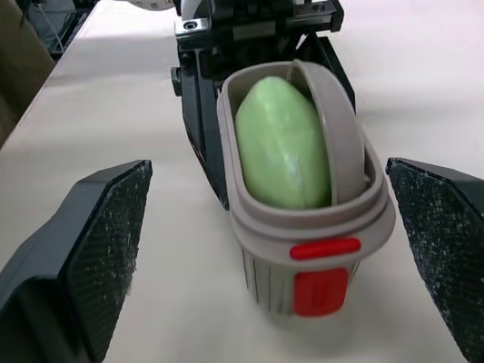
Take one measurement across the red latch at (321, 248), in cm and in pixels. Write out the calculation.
Actual size ≈ 1.8 cm
Opposite edges: (290, 253), (360, 242)
Size in the image = sqrt((360 - 290)^2 + (253 - 242)^2) = 71 px
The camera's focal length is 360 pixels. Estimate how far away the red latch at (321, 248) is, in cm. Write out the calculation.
Depth = focal length * actual size / size in the image = 360 * 1.8 / 71 = 9.1 cm
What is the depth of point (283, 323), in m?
0.129
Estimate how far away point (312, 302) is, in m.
0.108
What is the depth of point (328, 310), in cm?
11.1
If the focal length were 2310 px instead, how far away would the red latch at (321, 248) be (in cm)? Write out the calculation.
Depth = focal length * actual size / size in the image = 2310 * 1.8 / 71 = 58.6 cm
